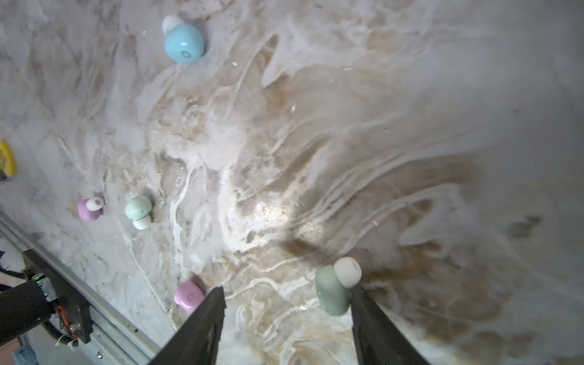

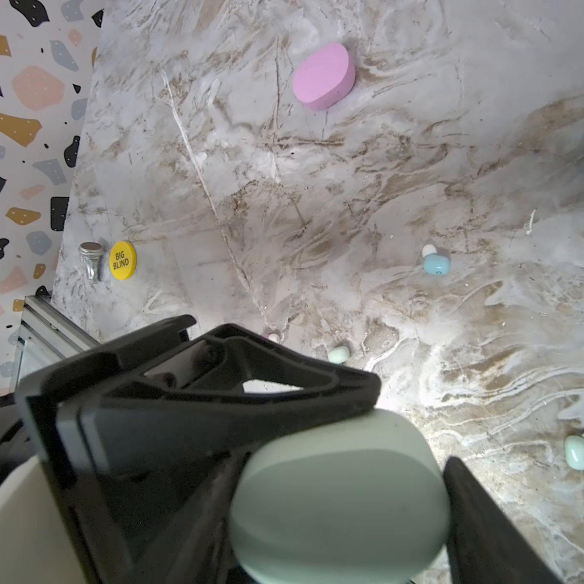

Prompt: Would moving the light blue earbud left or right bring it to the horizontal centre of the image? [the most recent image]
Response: Left.

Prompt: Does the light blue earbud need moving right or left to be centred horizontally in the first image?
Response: Right.

